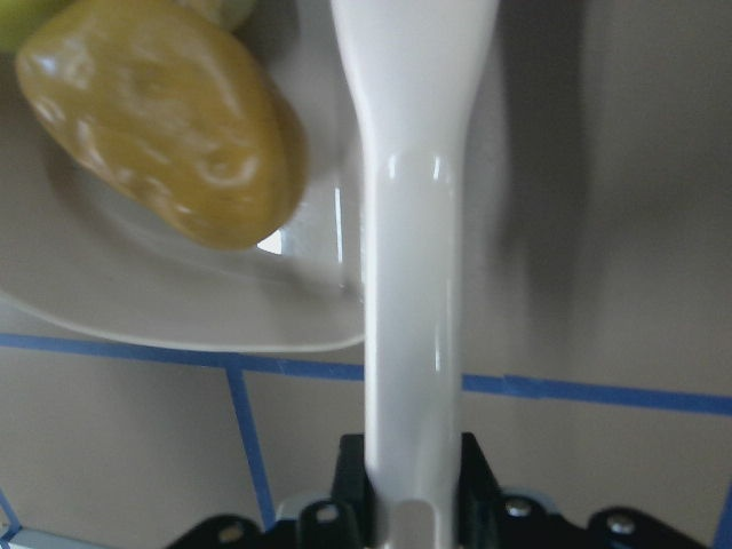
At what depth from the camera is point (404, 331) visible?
122mm

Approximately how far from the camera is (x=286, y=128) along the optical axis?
185 mm

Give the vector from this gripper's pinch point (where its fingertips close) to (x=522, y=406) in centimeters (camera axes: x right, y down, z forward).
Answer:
(5.7, 0.2, 8.0)

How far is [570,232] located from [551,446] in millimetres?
107

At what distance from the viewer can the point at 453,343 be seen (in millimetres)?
123

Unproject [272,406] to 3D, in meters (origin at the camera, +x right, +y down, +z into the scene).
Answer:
(-0.054, 0.073, 0.283)

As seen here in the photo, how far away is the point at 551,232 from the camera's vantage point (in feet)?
0.657

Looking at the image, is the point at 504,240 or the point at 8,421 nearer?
the point at 504,240

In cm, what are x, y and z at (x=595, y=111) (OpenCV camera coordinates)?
(7.5, -5.4, 17.7)

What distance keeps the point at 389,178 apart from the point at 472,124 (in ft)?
0.277

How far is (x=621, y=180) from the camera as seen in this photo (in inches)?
7.29

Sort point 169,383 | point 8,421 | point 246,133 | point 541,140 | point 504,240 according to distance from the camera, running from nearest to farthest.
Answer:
1. point 246,133
2. point 541,140
3. point 504,240
4. point 169,383
5. point 8,421

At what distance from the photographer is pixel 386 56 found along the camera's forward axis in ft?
0.377

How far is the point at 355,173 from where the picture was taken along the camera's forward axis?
0.209m

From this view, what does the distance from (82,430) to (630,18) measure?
369 millimetres

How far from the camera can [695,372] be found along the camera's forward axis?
0.688 ft

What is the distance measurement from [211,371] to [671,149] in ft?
0.771

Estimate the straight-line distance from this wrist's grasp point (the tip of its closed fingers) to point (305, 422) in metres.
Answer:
0.132

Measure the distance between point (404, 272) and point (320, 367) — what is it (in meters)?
0.152

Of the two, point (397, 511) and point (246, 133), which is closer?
point (397, 511)

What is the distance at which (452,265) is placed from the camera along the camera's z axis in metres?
0.121

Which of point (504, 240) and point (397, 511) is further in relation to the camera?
point (504, 240)

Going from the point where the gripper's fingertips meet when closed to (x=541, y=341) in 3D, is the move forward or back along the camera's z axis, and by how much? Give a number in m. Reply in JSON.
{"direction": "forward", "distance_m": 0.063}

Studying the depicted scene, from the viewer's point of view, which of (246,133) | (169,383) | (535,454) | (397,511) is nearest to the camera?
(397,511)

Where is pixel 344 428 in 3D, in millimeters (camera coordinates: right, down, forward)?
(-15, 82, 275)

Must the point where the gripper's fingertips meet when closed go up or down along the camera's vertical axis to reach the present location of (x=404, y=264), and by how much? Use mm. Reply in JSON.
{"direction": "up", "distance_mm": 61}

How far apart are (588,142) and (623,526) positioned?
12.6 centimetres
